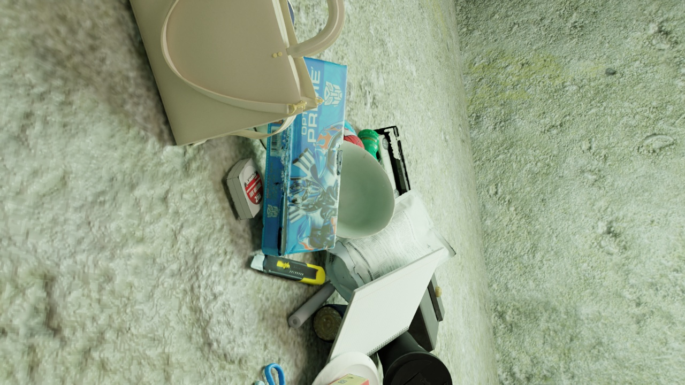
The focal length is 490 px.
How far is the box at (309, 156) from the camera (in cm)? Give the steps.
Edges: (310, 58), (297, 253)
Physical size: about 24.5 cm
Apparent size = sqrt((310 - 297)^2 + (253 - 58)^2) = 195 px
Depth = focal length * physical size / apparent size = 490 * 24.5 / 195 = 61.6 cm
